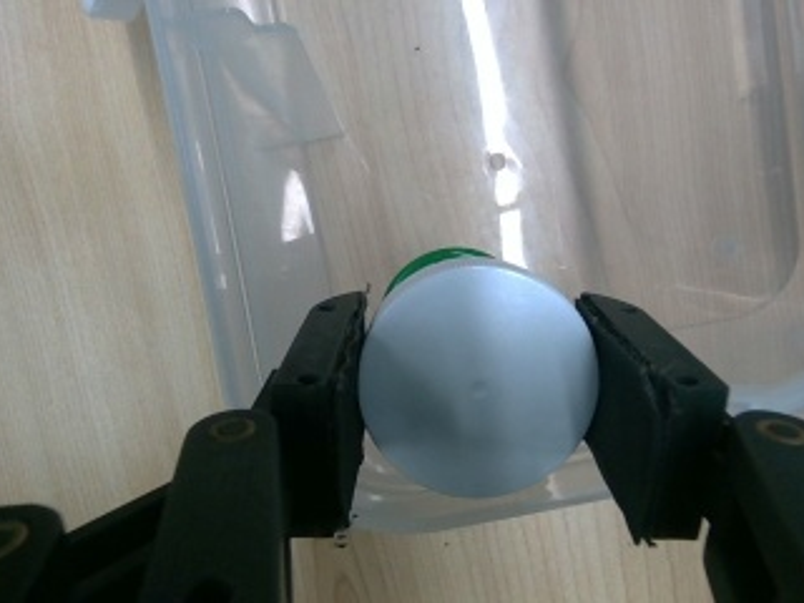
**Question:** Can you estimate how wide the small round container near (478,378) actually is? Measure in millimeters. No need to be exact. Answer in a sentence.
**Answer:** The small round container near (478,378) measures 38 millimeters across.

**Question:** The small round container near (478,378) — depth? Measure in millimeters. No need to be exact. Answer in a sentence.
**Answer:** The distance between the lens and the small round container near (478,378) is 86 millimeters.

